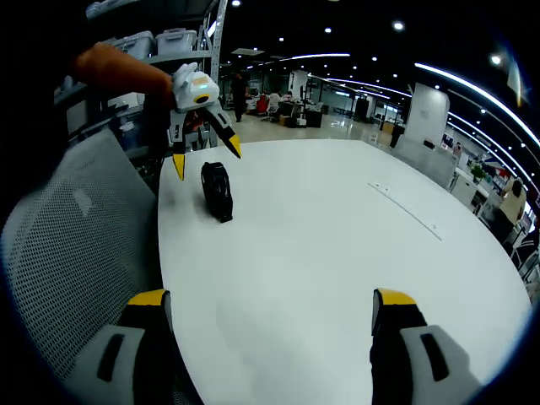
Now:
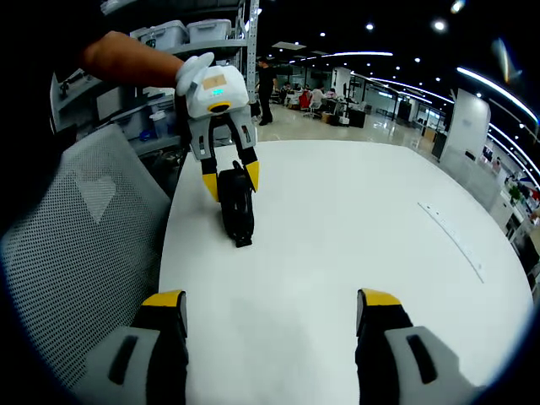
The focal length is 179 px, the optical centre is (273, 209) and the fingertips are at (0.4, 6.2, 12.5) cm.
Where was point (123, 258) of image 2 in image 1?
[115, 257]
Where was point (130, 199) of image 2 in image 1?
[120, 200]
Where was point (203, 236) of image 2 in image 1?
[187, 231]
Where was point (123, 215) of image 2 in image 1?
[114, 216]
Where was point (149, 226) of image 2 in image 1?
[137, 226]
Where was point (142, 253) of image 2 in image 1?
[131, 252]
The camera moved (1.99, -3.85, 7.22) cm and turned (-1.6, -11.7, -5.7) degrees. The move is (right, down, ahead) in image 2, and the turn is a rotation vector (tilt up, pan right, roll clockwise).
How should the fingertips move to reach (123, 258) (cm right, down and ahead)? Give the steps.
Same point in image 1: (115, 257)
Lens distortion: too large to triangulate
Depth ≈ 17.1 cm
Right of the camera ≈ -20.2 cm
Down from the camera ≈ 6.7 cm
From the fingertips = (right, down, depth) - fingertips = (-20.2, 6.7, 17.1) - (0.4, 6.2, 12.5) = (-20.6, 0.5, 4.6) cm
Would closing now pinch that exact spot? no
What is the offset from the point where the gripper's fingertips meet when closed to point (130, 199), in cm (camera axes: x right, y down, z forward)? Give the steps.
Same point in image 1: (120, 200)
Lens distortion: too large to triangulate
Depth ≈ 22.4 cm
Right of the camera ≈ -23.4 cm
Down from the camera ≈ -1.6 cm
From the fingertips = (right, down, depth) - fingertips = (-23.4, -1.6, 22.4) - (0.4, 6.2, 12.5) = (-23.8, -7.8, 9.9) cm
Would closing now pinch that exact spot? no
